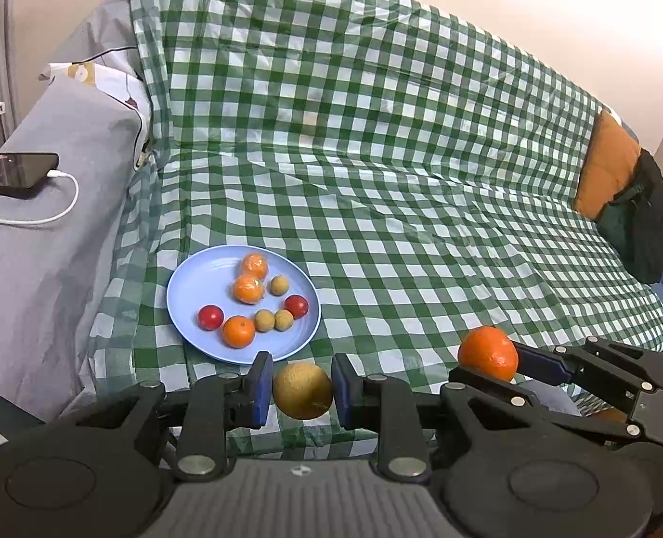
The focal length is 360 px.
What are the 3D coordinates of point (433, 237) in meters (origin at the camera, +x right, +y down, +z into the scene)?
(0.207, -0.063, 0.709)

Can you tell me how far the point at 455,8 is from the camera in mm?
762

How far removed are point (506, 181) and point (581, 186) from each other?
40.4 cm

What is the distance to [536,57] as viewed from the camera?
2.802 feet

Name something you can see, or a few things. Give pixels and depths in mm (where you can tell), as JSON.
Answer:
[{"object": "round yellow-brown fruit", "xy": [302, 391], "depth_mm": 123}, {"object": "dark bag", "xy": [646, 223]}, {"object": "grey armrest", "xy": [25, 261], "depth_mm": 242}, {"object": "white cable", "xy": [40, 222]}, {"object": "green-white check cloth", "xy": [410, 223], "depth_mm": 721}, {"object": "orange cushion", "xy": [605, 165]}]

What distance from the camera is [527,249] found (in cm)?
81.2

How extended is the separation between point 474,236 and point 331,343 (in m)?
0.47

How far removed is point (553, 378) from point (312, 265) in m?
0.42

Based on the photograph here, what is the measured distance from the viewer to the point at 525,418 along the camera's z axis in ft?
0.24

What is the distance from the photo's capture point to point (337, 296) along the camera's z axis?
1.718ft

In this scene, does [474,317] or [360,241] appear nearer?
[474,317]

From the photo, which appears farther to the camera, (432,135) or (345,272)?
(432,135)

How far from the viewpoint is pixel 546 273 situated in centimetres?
75.9

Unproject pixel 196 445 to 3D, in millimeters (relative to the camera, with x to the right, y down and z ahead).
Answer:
(-27, 36, 63)

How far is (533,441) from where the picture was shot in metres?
0.06

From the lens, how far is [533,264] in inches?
30.08

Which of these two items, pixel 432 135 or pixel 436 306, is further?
pixel 432 135

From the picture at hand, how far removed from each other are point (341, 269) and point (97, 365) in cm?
38.4
